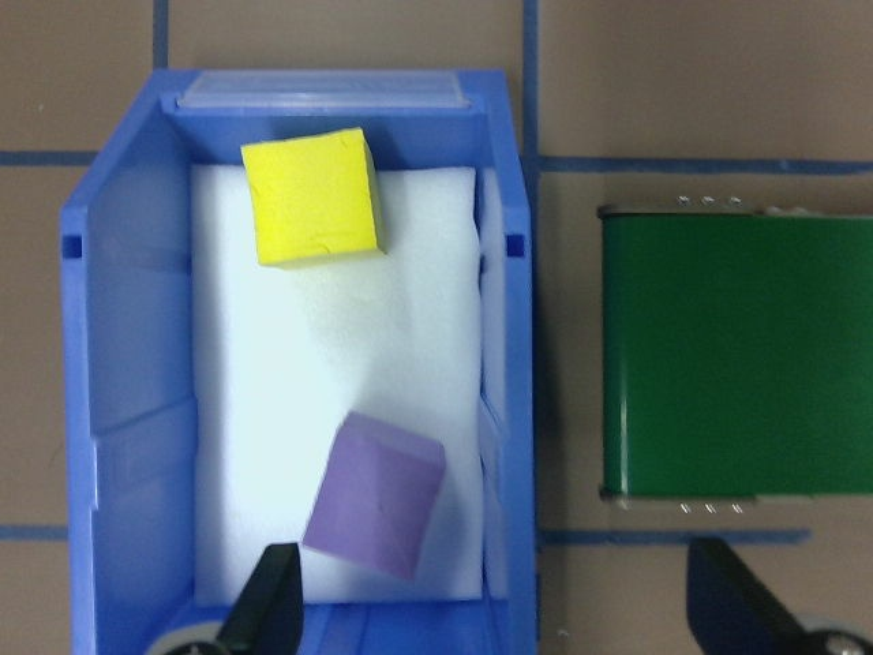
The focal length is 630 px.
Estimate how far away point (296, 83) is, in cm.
34.5
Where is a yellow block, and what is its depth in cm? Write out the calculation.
Location: (311, 195)
Endpoints: (252, 208), (375, 189)
Span in the image = sqrt((375 - 252)**2 + (208 - 189)**2) = 124 px
True span ~ 6.3 cm
Distance from the camera = focal length * true span / span in the image = 630 * 6.3 / 124 = 32.0 cm
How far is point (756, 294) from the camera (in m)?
0.338
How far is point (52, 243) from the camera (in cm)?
40.6
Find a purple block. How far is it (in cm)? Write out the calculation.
Location: (375, 496)
Endpoints: (356, 563), (399, 428)
Span in the image = sqrt((399 - 356)**2 + (563 - 428)**2) = 142 px
True span ~ 7.5 cm
Distance from the camera = focal length * true span / span in the image = 630 * 7.5 / 142 = 33.3 cm
